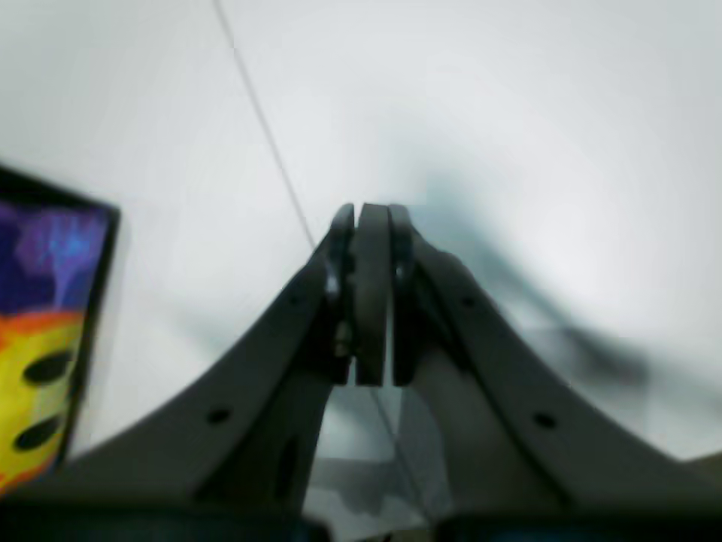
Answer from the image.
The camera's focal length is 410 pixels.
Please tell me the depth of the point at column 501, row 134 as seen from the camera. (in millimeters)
156
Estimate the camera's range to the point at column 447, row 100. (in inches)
6.3
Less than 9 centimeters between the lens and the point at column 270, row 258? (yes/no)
No
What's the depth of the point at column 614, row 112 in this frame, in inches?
5.8
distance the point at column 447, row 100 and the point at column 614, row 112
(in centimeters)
6.1
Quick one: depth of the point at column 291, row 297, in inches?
3.4
